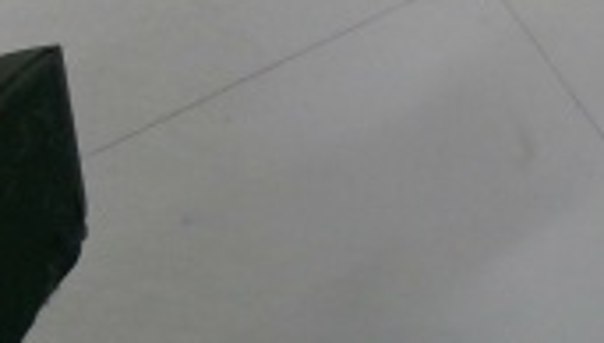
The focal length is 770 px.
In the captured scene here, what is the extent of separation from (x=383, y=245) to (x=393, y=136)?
0.03 m

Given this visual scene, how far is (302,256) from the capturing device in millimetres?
171

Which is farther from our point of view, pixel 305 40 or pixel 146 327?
pixel 305 40

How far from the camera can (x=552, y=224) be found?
6.83 inches

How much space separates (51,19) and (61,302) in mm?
68

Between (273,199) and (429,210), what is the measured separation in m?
0.04

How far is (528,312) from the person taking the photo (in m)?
0.17

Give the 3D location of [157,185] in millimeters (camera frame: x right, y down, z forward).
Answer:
(-32, 3, 177)

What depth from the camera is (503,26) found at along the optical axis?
0.19 meters

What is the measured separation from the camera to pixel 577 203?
175mm

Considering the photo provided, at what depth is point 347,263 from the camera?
171 mm

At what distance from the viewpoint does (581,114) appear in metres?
0.18

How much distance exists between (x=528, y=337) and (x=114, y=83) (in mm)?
111

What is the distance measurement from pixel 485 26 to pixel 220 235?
0.275ft

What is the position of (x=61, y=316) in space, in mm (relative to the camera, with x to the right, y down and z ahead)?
(-50, 30, 167)

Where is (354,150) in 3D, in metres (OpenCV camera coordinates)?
(0.013, -0.005, 0.179)

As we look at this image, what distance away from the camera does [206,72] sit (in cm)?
18.6

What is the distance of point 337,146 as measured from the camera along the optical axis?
180 millimetres
